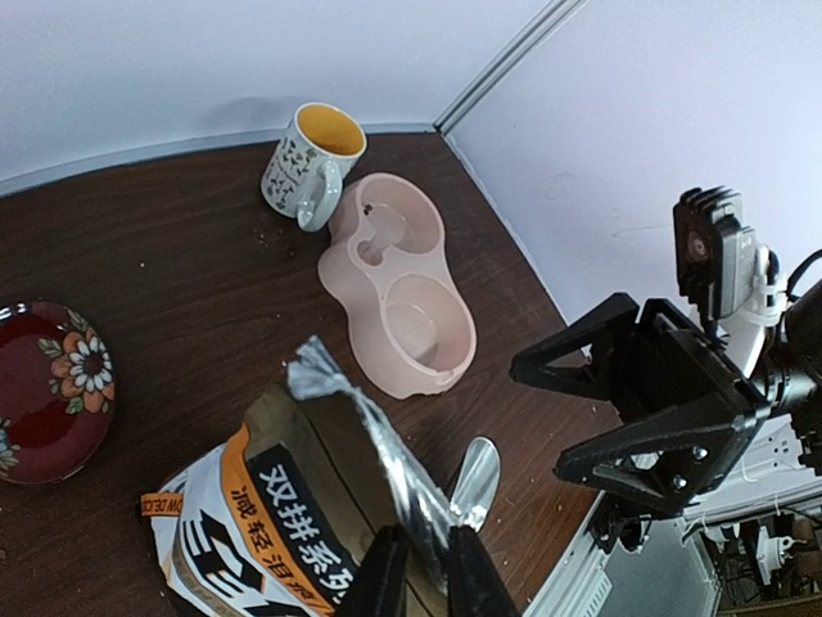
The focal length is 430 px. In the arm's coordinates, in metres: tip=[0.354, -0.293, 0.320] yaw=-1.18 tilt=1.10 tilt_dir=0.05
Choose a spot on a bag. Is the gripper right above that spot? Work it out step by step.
Bag: at (387, 450)
Where the gripper would land: (427, 545)
Offset right in the picture ≈ -0.016 m
Offset up in the picture ≈ 0.019 m
Picture right, in the arm's axes = (cos(yaw), sin(yaw)) = (cos(-1.18), sin(-1.18)) = (0.381, -0.925)
Picture up, in the arm's axes = (-sin(yaw), cos(yaw)) = (0.925, 0.381)
Move = offset right × picture right + offset up × picture up = -0.016 × (0.381, -0.925) + 0.019 × (0.925, 0.381) = (0.011, 0.022) m
Target = tip + move = (0.354, -0.293) + (0.011, 0.022) = (0.365, -0.271) m
Length of the move = √(0.011² + 0.022²) = 0.025 m
Lined up (within 0.02 m)? 0.025 ≥ 0.02, so no
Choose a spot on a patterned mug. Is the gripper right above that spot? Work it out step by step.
Patterned mug: at (312, 162)
Where the gripper would land: (427, 545)
Offset right in the picture ≈ -0.012 m
Offset up in the picture ≈ 0.361 m
Picture right, in the arm's axes = (cos(yaw), sin(yaw)) = (cos(-1.18), sin(-1.18)) = (0.381, -0.925)
Picture up, in the arm's axes = (-sin(yaw), cos(yaw)) = (0.925, 0.381)
Move = offset right × picture right + offset up × picture up = -0.012 × (0.381, -0.925) + 0.361 × (0.925, 0.381) = (0.329, 0.149) m
Target = tip + move = (0.354, -0.293) + (0.329, 0.149) = (0.683, -0.144) m
Length of the move = √(0.329² + 0.149²) = 0.361 m
Lined up (within 0.02 m)? 0.361 ≥ 0.02, so no
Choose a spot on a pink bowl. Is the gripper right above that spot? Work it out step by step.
Pink bowl: at (398, 296)
Where the gripper would land: (427, 545)
Offset right in the picture ≈ 0.151 m (as if seen from straight overhead; perspective puts the point's pixel left of the landing spot)
Offset up in the picture ≈ 0.308 m
Picture right, in the arm's axes = (cos(yaw), sin(yaw)) = (cos(-1.18), sin(-1.18)) = (0.381, -0.925)
Picture up, in the arm's axes = (-sin(yaw), cos(yaw)) = (0.925, 0.381)
Move = offset right × picture right + offset up × picture up = 0.151 × (0.381, -0.925) + 0.308 × (0.925, 0.381) = (0.342, -0.022) m
Target = tip + move = (0.354, -0.293) + (0.342, -0.022) = (0.696, -0.315) m
Length of the move = √(0.342² + (-0.022)²) = 0.343 m
Lined up (within 0.02 m)? 0.343 ≥ 0.02, so no
